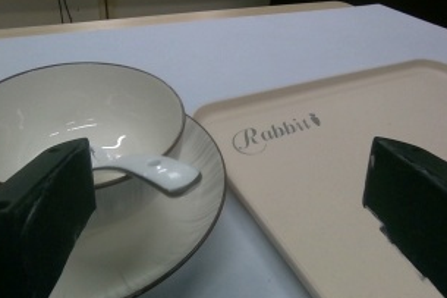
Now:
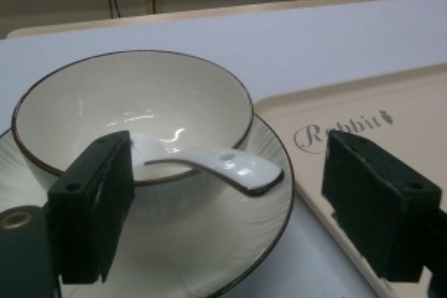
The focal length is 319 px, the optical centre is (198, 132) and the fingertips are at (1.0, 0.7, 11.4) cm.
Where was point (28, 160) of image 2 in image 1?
out of view
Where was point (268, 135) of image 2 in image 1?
[206, 140]
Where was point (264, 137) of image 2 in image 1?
[202, 141]
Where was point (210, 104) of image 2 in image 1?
[148, 113]
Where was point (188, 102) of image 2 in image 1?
[128, 110]
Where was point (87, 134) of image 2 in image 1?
[29, 145]
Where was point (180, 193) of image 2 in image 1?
[116, 196]
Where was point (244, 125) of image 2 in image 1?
[175, 133]
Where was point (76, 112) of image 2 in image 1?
[17, 123]
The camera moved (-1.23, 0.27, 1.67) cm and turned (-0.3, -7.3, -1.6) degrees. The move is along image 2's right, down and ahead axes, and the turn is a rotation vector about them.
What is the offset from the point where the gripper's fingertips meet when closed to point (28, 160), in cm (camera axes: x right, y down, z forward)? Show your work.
In image 1: out of view, so can't triangulate
Depth ≈ 12.7 cm
Right of the camera = (x - centre x) * depth / focal length = (28 - 198) * 12.7 / 319 = -6.8 cm
Down from the camera = (y - centre y) * depth / focal length = (160 - 132) * 12.7 / 319 = 1.1 cm
From the fingertips = (right, down, depth) - fingertips = (-6.8, 1.1, 12.7) - (1.0, 0.7, 11.4) = (-7.8, 0.4, 1.3) cm
Between the fingers? no
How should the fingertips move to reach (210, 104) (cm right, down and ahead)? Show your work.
In image 1: (148, 113)
Lens distortion: small
Corrected for the turn = (148, 113) rotated by (0.3, 7.3, 1.6) degrees = (190, 111)
Parallax in x = 190 - 210 = -20 px
Pixels from centre = 190 - 198 = -8 px
Depth = (focal length * move right - pixels from centre * move ahead) / parallax = (319 * (-1.23) - (-8) * 1.67) / (-20) = (-392.37 - (-13.36)) / (-20) = -379.01 / (-20) = 19.0 cm
Right of the camera = (x - centre x) * depth / focal length = (210 - 198) * 19.0 / 319 = 0.7 cm
Down from the camera = (y - centre y) * depth / focal length = (104 - 132) * 19.0 / 319 = -1.7 cm
From the fingertips = (right, down, depth) - fingertips = (0.7, -1.7, 19.0) - (1.0, 0.7, 11.4) = (-0.3, -2.4, 7.6) cm
Between the fingers? no
